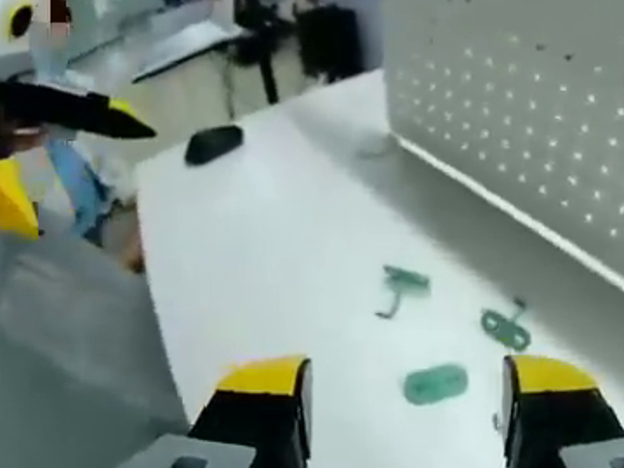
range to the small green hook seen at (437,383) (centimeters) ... 24
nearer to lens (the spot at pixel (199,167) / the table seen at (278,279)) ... table seen at (278,279)
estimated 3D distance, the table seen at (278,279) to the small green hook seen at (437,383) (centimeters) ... 17
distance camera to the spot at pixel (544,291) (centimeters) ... 27
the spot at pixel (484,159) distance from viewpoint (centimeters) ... 34
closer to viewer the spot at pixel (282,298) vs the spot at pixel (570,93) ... spot at pixel (570,93)
